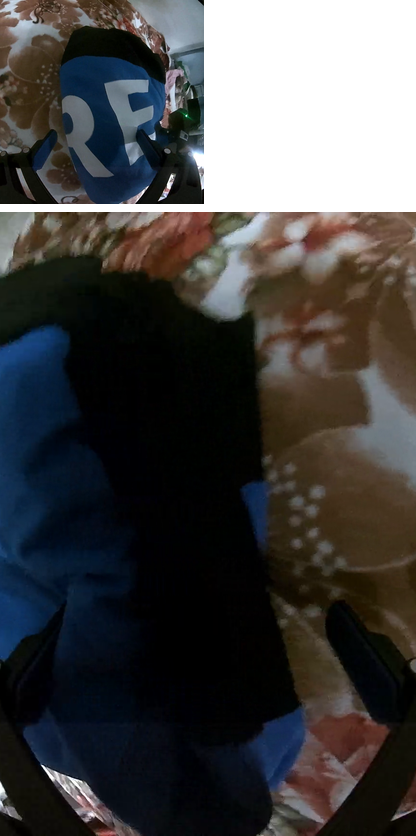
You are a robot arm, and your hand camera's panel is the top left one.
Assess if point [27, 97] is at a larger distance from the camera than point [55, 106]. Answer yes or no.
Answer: no
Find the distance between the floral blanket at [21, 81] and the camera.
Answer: 10.1 cm
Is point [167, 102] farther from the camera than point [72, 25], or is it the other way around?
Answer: point [167, 102]
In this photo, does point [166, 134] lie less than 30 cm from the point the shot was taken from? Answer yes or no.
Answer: yes
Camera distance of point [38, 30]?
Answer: 12.0 cm
